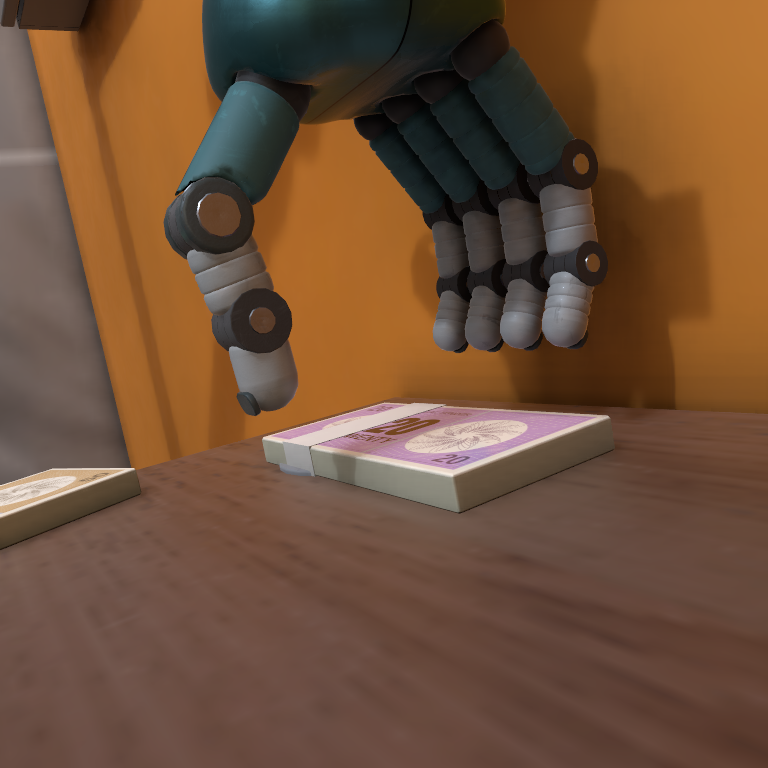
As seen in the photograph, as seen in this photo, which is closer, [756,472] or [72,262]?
[756,472]

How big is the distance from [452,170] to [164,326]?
67.4cm

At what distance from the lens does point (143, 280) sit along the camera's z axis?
0.91 meters

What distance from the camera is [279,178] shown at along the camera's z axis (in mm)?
518

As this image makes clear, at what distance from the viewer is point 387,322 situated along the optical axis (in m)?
0.44

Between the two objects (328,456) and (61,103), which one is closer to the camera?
(328,456)

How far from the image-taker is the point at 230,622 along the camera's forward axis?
15.2 centimetres

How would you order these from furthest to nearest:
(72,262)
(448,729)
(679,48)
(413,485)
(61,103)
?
(72,262) > (61,103) > (679,48) > (413,485) > (448,729)

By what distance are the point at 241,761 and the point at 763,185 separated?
0.23m

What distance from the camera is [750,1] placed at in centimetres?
21.9

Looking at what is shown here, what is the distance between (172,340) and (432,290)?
547mm

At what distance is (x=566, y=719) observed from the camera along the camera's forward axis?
3.89 inches

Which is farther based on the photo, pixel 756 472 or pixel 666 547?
pixel 756 472

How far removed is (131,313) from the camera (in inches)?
39.47

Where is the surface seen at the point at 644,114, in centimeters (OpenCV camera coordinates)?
(9.7, -10.1, 25.8)

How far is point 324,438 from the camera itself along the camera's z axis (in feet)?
0.91

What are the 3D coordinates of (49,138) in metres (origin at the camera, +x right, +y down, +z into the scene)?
(-0.578, -0.424, 1.193)

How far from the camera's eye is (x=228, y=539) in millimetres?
211

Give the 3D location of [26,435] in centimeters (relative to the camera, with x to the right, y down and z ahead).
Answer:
(-61.0, 8.8, 117.8)

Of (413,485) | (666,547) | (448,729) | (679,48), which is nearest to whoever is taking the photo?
(448,729)

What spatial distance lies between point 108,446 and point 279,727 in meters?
1.24

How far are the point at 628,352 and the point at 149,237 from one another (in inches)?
27.28

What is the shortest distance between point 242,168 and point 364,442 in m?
0.11
